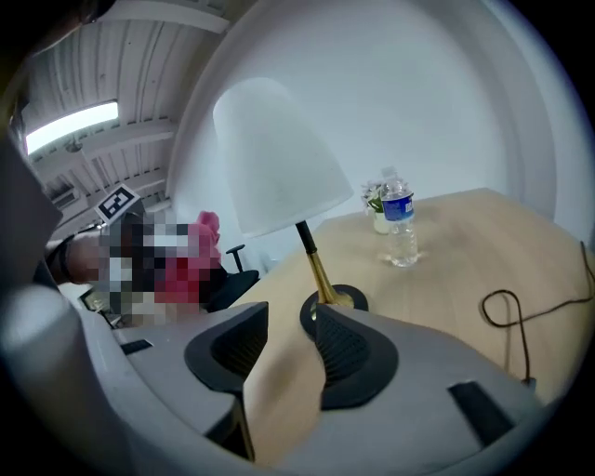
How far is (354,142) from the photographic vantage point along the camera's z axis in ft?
2.182

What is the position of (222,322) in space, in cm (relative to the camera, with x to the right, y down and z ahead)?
(-4.2, 5.1, 7.0)

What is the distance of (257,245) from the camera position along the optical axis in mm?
1520

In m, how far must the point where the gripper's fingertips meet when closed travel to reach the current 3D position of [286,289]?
0.306

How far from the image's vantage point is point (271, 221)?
13.0cm

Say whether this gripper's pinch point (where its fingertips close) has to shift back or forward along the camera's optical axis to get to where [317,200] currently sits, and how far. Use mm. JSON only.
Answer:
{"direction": "forward", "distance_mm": 21}

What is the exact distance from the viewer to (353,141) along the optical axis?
0.665 metres

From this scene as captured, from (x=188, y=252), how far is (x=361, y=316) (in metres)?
0.199

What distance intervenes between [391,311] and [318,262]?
163 millimetres

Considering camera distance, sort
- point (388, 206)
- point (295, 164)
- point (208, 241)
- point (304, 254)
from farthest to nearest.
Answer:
point (304, 254)
point (388, 206)
point (208, 241)
point (295, 164)

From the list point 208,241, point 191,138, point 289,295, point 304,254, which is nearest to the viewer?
point 208,241

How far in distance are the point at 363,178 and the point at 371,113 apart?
0.361m

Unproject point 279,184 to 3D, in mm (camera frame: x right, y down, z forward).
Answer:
(-14, -47, 124)

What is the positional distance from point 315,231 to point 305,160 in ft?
2.281

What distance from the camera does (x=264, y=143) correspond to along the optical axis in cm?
11.9

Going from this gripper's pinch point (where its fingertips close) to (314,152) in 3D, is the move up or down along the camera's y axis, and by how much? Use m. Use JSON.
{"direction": "up", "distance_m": 0.135}

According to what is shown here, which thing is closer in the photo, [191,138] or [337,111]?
[337,111]

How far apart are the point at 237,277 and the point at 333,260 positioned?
1167 millimetres

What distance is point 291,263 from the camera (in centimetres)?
54.5

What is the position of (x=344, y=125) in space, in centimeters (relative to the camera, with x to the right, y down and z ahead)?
(28.5, -62.0, 64.8)

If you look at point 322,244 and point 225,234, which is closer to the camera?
point 322,244

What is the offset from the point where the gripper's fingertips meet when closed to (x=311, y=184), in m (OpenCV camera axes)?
(0.024, -0.101, 0.020)

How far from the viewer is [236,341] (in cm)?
6.7

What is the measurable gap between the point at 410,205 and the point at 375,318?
0.879ft

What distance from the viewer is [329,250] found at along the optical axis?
52.4cm

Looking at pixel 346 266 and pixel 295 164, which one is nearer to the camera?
pixel 295 164

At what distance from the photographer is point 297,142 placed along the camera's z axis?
0.400ft
